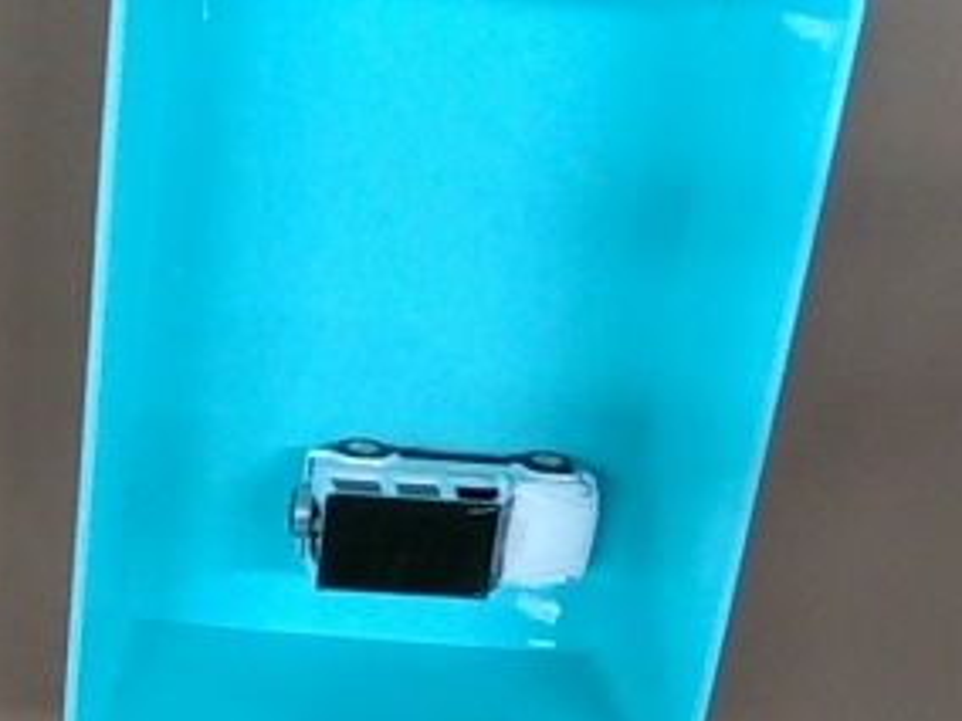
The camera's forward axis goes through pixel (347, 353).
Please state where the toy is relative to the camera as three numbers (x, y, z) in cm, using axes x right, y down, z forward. (3.8, 6.2, 50.0)
